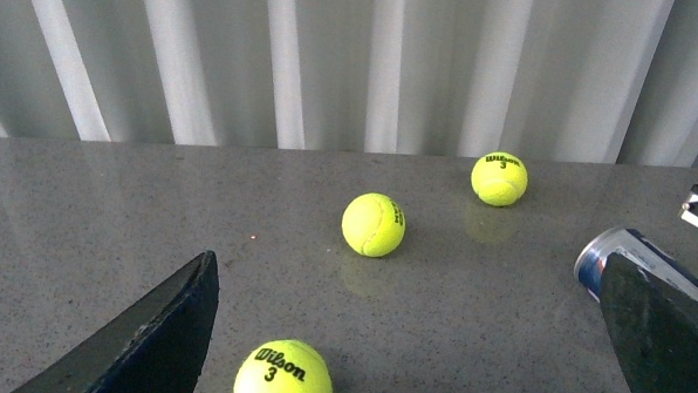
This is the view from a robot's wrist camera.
Question: Estimate the left/right move needed to align the gripper with the can. Report lengths in centimetres. Answer in a sentence.
Answer: To be in line with the can, the fingertips should slide 22.0 cm right.

Question: What's the approach distance from the fingertips to the can, in centimetres? Answer in a sentence.
Answer: Moving straight along its axis, the tool tip reaches the level of the can after 23.7 cm.

